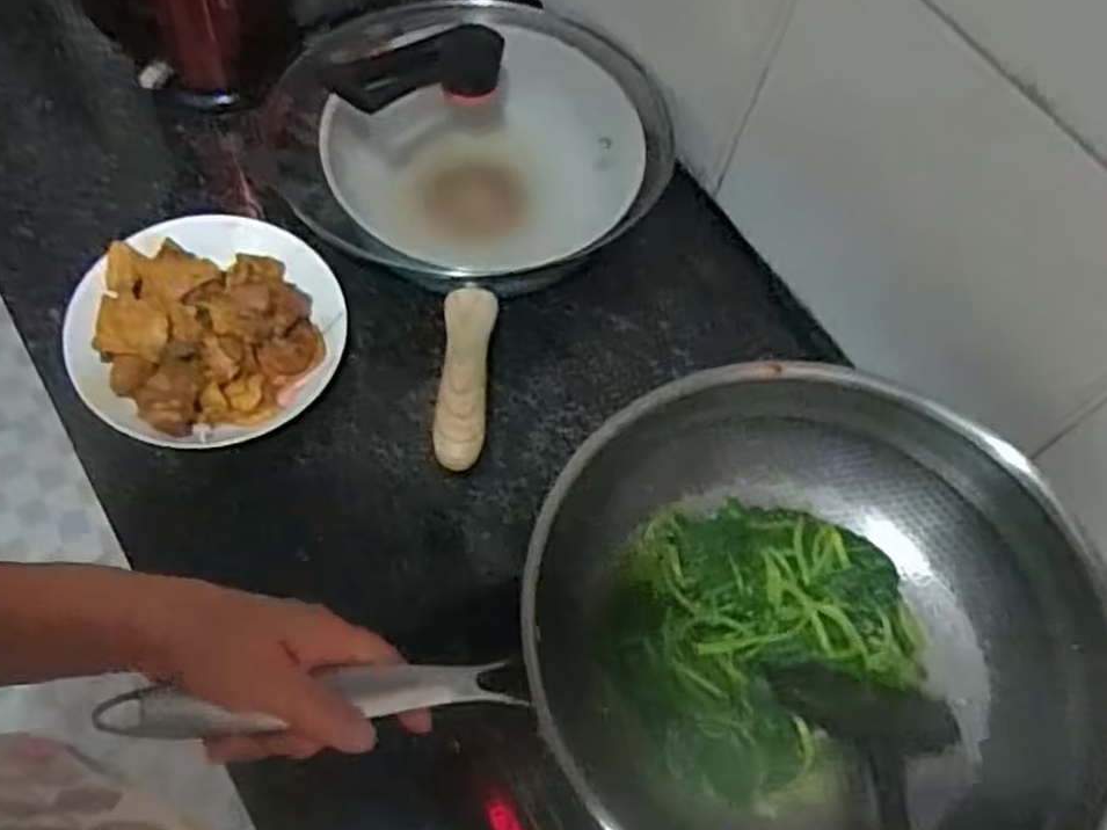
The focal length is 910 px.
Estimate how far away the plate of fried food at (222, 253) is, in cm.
69.4
